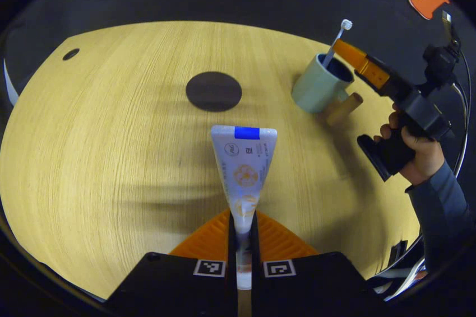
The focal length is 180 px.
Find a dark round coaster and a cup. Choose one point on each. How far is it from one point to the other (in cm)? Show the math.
Dark round coaster: at (213, 91), depth ≈ 27.1 cm
Cup: at (325, 91), depth ≈ 24.9 cm
Difference across the image ≈ 17.5 cm
Depth difference = 27.1 - 24.9 = 2.2 cm
Total distance = √(difference across the image² + depth difference²) = √(17.5² + 2.2²) = 17.6 cm
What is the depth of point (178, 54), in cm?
29.8
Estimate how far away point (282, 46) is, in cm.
39.3
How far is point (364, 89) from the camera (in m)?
0.403
